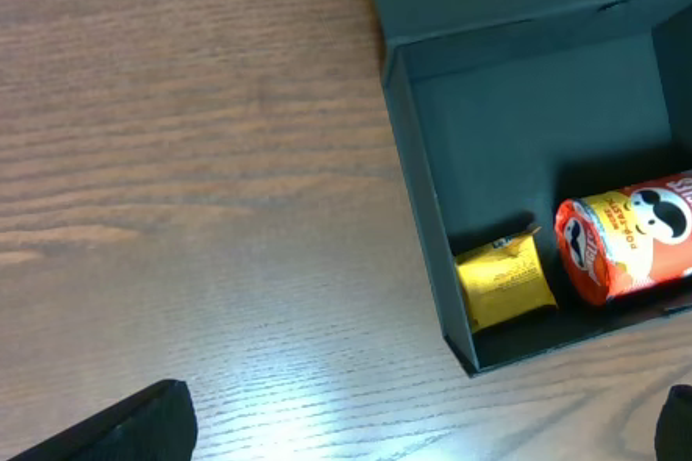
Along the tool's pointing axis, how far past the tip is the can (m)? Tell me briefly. The can is 0.19 m ahead.
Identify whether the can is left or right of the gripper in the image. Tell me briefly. Looks like right.
